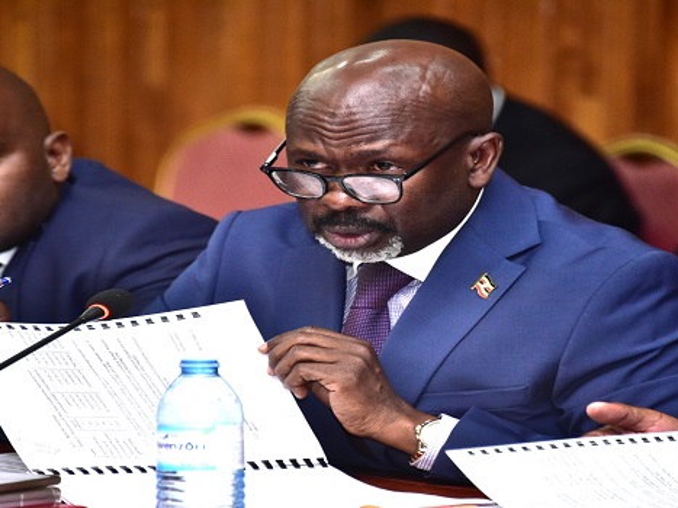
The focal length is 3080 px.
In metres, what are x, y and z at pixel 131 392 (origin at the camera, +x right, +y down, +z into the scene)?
(-0.31, 0.21, 4.64)

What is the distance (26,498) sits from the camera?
399 centimetres

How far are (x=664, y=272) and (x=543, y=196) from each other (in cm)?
52

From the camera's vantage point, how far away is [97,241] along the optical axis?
20.1 ft

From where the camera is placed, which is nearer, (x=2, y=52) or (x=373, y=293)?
(x=373, y=293)

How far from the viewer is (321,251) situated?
5.29 m

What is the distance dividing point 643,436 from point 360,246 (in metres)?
1.00

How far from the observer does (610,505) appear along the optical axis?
12.8 ft

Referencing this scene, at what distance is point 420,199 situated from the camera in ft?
16.0

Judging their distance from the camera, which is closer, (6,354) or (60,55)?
(6,354)

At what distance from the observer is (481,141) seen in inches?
196

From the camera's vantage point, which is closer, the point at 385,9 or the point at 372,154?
the point at 372,154

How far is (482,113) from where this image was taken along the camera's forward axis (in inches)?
198

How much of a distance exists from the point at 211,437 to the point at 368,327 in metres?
1.31

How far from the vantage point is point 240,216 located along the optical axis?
565 cm

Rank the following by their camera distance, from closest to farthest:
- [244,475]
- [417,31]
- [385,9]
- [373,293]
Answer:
[244,475], [373,293], [417,31], [385,9]

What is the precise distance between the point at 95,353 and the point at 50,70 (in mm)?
8286

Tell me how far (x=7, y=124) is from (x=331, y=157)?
4.70 feet

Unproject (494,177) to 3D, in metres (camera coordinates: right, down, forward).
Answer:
(0.26, -0.13, 5.23)

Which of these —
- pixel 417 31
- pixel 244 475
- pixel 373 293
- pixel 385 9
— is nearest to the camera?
pixel 244 475

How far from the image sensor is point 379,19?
11697mm

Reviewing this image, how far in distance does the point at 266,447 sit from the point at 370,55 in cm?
73

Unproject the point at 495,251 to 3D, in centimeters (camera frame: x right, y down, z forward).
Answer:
(25, 0, 492)
